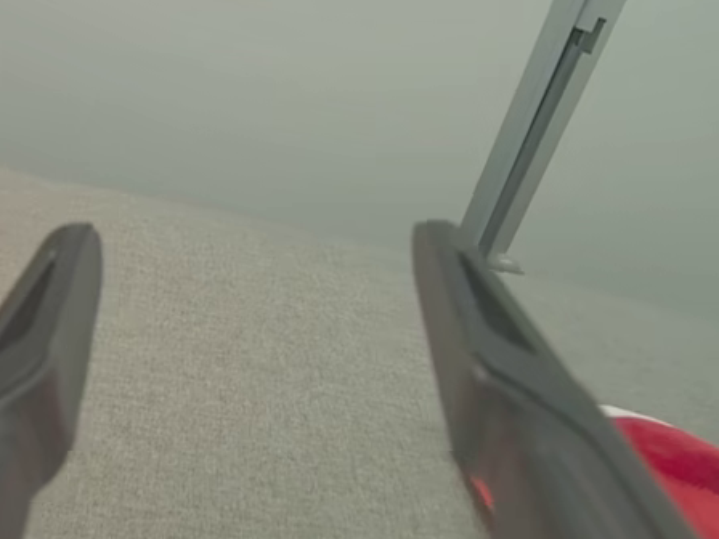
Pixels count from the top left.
From the camera's point of view, is pixel x=663, y=451 or pixel x=501, y=21 farther away?
pixel x=501, y=21

Which of these is closer to the viewer: pixel x=106, y=494 or pixel x=174, y=74?
pixel x=106, y=494

Pixel x=540, y=443 — depth? No need to be exact.
0.08 meters

How far back from the lens is pixel x=288, y=218? No need to be exact.
0.78 meters

What's the length of the vector from pixel x=663, y=451 to pixel x=106, y=494? No need to be exact.
0.21 meters

How far from the camera would you say pixel x=432, y=24 is? No need to be exact.
0.70 meters

Distance, pixel x=501, y=21 to pixel x=540, y=443? No need to be exact.
0.68 meters

How long would a straight line from pixel x=288, y=218 to pixel x=432, y=24 be? No need to be exact.
0.23 meters

